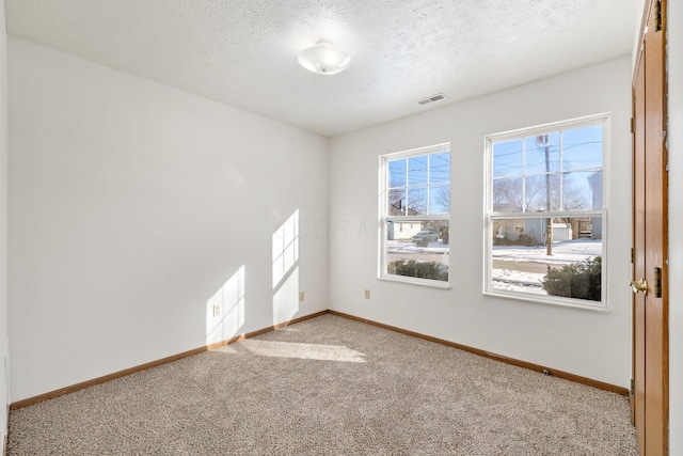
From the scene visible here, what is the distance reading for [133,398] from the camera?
2.31m

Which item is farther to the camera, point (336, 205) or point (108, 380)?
point (336, 205)

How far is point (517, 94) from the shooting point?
9.52 feet

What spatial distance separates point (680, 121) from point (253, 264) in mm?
3395

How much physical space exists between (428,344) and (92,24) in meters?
3.78

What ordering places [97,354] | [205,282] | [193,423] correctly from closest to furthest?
[193,423]
[97,354]
[205,282]

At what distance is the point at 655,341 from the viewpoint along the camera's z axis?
4.15 feet

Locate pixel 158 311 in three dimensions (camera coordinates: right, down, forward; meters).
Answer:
(-1.62, 0.74, 2.85)

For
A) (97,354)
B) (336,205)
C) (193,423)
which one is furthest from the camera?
(336,205)

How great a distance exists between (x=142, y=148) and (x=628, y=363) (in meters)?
4.17

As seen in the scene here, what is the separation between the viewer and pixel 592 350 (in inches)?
98.7

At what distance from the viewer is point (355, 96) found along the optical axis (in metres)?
3.13

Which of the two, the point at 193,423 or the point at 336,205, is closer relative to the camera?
the point at 193,423

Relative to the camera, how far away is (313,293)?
14.2ft

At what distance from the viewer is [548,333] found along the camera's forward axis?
2.72 m

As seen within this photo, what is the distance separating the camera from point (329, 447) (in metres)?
1.82

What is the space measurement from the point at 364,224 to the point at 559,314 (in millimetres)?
2229

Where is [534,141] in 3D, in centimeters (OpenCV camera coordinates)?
(173, -78, 290)

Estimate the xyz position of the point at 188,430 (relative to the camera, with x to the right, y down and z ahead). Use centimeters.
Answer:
(-93, 123, 196)

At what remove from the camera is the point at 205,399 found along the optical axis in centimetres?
230

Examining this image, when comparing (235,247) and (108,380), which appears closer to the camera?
(108,380)

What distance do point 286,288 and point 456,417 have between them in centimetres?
241

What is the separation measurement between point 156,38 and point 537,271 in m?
3.51
